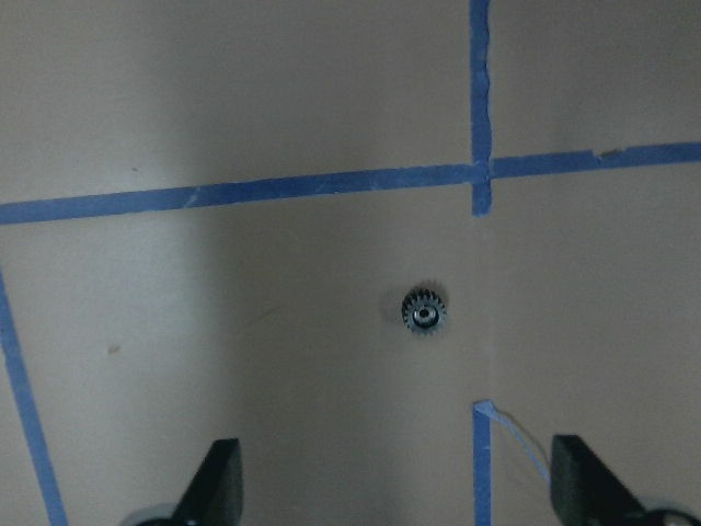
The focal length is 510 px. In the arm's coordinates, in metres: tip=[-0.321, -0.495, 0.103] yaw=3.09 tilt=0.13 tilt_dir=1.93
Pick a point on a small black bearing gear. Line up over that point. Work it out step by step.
Small black bearing gear: at (424, 312)
Spot straight below the gripper: (367, 326)
Error right in the image ~ 0.029 m
Error up in the image ~ 0.007 m
Image right, in the arm's axes = (cos(yaw), sin(yaw)) = (cos(3.09), sin(3.09)) = (-0.999, 0.052)
Image up, in the arm's axes = (-sin(yaw), cos(yaw)) = (-0.052, -0.999)
Move = error right * image right + error up * image up = 0.029 * (-0.999, 0.052) + 0.007 * (-0.052, -0.999) = (-0.029, -0.005) m
Target = tip + move = (-0.321, -0.495) + (-0.029, -0.005) = (-0.350, -0.500) m
Distance to move = sqrt((-0.029)**2 + (-0.005)**2) = 0.029 m
Lined up to begin with (within 0.02 m)? 0.029 >= 0.02, so no
